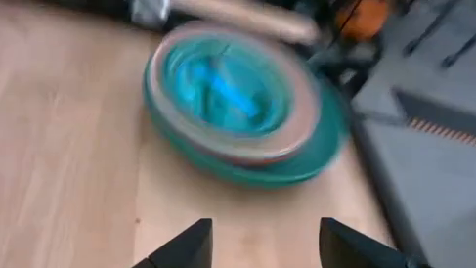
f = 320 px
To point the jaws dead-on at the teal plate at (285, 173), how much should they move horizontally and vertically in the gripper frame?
right: 4.4 cm, then down: 5.9 cm
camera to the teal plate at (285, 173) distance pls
33.4 cm
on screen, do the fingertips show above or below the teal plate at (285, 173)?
below
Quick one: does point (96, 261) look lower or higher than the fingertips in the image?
lower
